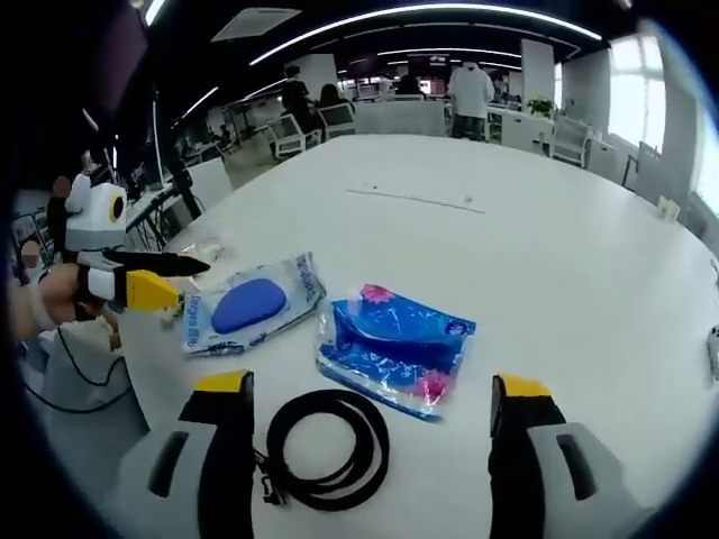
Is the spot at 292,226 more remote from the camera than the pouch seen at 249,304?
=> yep
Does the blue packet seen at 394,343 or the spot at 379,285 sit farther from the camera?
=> the spot at 379,285
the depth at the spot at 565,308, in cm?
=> 21.5 cm
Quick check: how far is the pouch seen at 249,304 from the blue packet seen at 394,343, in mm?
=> 192 mm
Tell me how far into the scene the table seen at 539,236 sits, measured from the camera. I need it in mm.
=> 316 mm
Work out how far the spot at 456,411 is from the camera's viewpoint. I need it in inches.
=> 6.6 in
